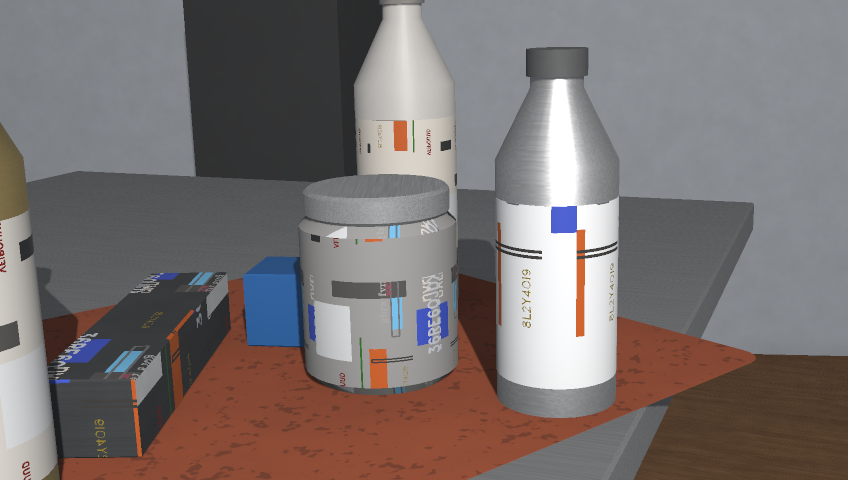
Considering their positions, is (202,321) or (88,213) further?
(88,213)

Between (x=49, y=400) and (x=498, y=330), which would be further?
(x=498, y=330)

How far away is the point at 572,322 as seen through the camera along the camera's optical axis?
49.6 centimetres

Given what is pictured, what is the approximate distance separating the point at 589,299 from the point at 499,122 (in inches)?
93.38

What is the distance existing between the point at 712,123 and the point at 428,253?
7.801 ft

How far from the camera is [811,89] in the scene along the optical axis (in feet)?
8.862

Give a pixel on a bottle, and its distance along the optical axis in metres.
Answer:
(556, 246), 0.487 metres

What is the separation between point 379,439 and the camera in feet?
1.598

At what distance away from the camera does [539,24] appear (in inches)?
108.80

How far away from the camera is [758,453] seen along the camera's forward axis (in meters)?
2.254

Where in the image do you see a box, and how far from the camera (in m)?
(136, 364), 0.485 m

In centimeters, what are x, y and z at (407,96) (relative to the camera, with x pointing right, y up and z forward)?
(-1.1, 9.2, 65.8)

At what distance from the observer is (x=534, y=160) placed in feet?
1.585

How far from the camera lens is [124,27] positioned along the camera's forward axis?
9.612 ft

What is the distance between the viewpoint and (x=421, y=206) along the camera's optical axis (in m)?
0.526

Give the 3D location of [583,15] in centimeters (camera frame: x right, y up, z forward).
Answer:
(42.5, 59.8, 274.2)

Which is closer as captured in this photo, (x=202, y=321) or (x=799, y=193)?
(x=202, y=321)

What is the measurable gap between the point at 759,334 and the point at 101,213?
2227 millimetres

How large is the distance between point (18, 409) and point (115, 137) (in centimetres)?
273.0
